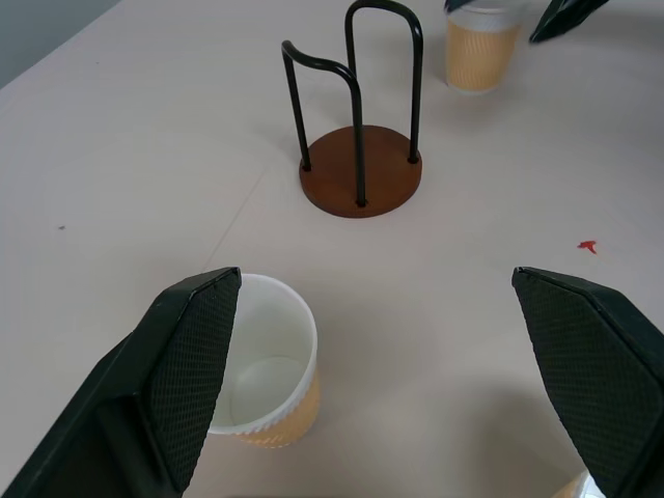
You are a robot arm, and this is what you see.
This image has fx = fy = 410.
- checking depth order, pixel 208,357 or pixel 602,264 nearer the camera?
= pixel 208,357
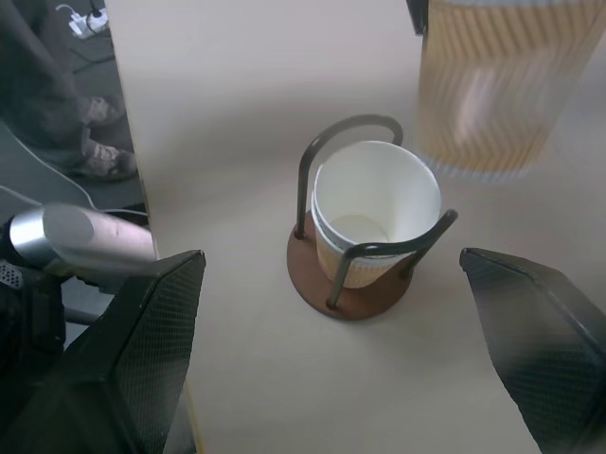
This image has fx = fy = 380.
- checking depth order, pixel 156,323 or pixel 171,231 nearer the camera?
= pixel 156,323
